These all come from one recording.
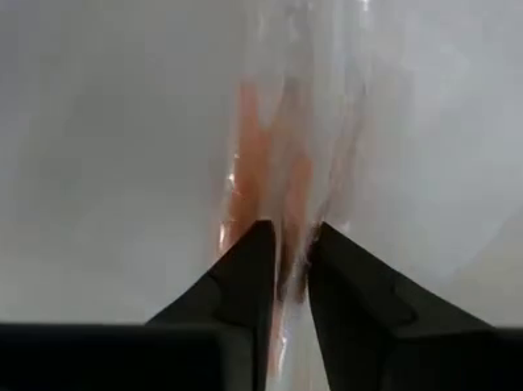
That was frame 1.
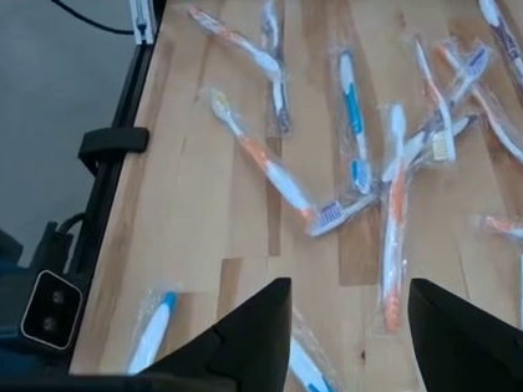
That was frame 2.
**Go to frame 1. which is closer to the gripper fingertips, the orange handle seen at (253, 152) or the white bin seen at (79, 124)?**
the orange handle

